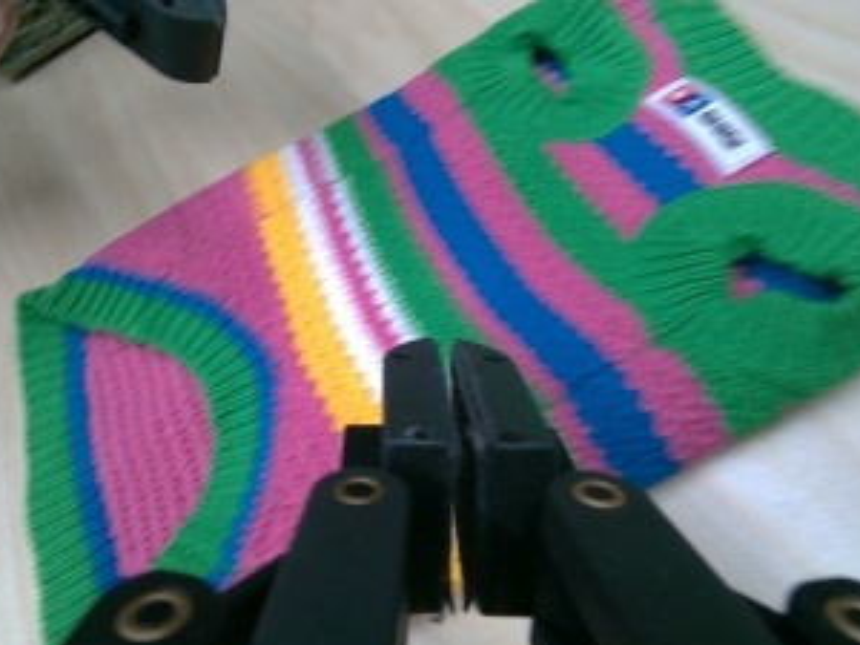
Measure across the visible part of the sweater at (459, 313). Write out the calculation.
Real span ~ 27.1 cm
Edge pixels: (33, 538), (850, 108)
Span in the image = sqrt((850 - 33)**2 + (538 - 108)**2) = 923 px
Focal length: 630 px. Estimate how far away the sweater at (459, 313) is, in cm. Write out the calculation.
Distance = focal length * real span / span in the image = 630 * 27.1 / 923 = 18.5 cm
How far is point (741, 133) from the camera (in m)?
0.18
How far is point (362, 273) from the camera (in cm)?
19.6
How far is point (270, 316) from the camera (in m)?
0.20
